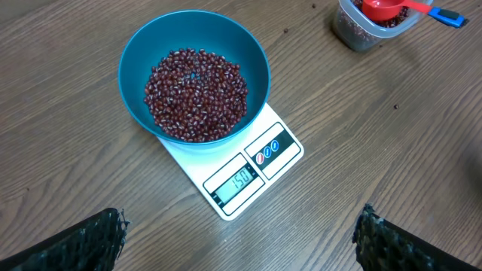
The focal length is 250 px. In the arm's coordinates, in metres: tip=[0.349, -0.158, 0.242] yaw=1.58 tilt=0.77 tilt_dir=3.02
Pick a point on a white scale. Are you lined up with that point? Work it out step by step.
White scale: at (233, 168)
Spot straight below the gripper: (217, 216)
Error right in the picture ≈ 0.019 m
Error up in the picture ≈ 0.062 m
Picture right, in the arm's axes = (cos(yaw), sin(yaw)) = (cos(1.58), sin(1.58)) = (-0.009, 1.000)
Picture up, in the arm's axes = (-sin(yaw), cos(yaw)) = (-1.000, -0.009)
Move = error right × picture right + error up × picture up = 0.019 × (-0.009, 1.000) + 0.062 × (-1.000, -0.009) = (-0.062, 0.018) m
Target = tip + move = (0.349, -0.158) + (-0.062, 0.018) = (0.287, -0.140) m
Distance to move = √((-0.062)² + 0.018²) = 0.065 m
Lined up (within 0.02 m)? 0.065 ≥ 0.02, so no
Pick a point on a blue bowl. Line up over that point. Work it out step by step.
Blue bowl: at (198, 29)
Spot straight below the gripper: (217, 216)
Error right in the picture ≈ -0.036 m
Error up in the picture ≈ 0.227 m
Picture right, in the arm's axes = (cos(yaw), sin(yaw)) = (cos(1.58), sin(1.58)) = (-0.009, 1.000)
Picture up, in the arm's axes = (-sin(yaw), cos(yaw)) = (-1.000, -0.009)
Move = error right × picture right + error up × picture up = -0.036 × (-0.009, 1.000) + 0.227 × (-1.000, -0.009) = (-0.227, -0.038) m
Target = tip + move = (0.349, -0.158) + (-0.227, -0.038) = (0.122, -0.196) m
Distance to move = √((-0.227)² + (-0.038)²) = 0.230 m
Already lined up (within 0.02 m)? 0.230 ≥ 0.02, so no
